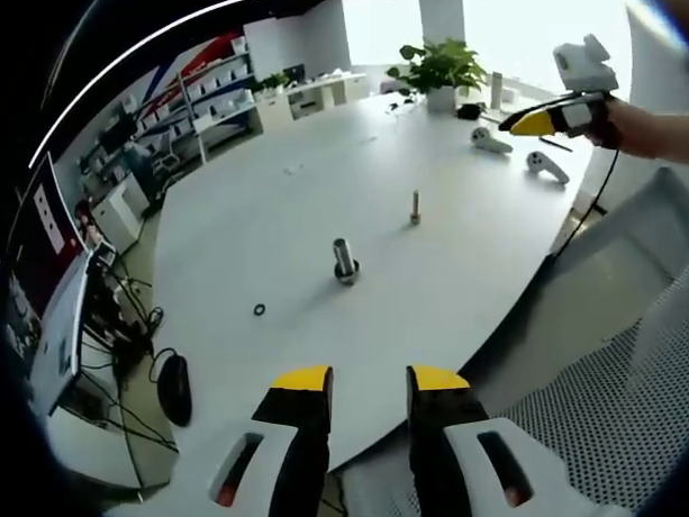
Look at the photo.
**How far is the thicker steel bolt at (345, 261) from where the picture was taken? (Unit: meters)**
From the lens, the thicker steel bolt at (345, 261) is about 0.300 meters away.

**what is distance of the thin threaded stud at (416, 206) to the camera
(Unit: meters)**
From the viewpoint of this photo, the thin threaded stud at (416, 206) is 0.358 meters away.

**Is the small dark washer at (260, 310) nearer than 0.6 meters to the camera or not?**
yep

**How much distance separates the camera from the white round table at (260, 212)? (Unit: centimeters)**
The camera sees the white round table at (260, 212) at a depth of 49.4 centimeters.

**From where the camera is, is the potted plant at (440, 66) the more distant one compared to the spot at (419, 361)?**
yep

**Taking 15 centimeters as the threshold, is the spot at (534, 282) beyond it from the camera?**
yep

